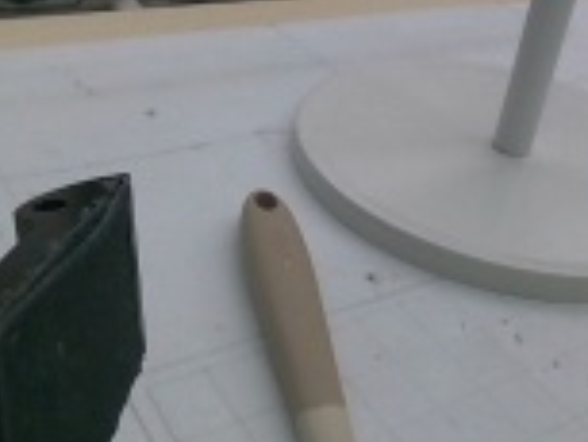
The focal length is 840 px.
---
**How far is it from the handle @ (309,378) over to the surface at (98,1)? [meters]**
2.115 m.

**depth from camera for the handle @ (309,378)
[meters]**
0.259 m.

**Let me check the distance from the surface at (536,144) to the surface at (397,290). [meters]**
0.138 m.

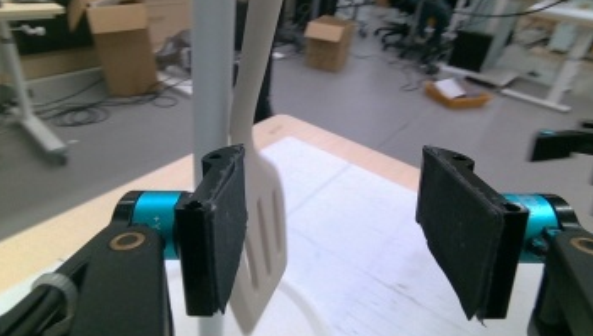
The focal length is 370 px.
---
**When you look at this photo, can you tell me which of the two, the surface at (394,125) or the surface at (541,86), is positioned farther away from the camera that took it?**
The surface at (541,86).

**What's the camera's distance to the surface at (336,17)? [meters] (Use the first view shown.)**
0.560 m.

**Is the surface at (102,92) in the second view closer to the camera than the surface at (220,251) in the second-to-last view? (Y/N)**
N.

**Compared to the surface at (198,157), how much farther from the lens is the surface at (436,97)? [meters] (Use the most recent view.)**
2.469 m.

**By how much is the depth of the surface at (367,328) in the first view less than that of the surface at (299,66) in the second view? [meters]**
2.725 m.

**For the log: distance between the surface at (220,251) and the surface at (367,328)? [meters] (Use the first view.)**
0.067 m.

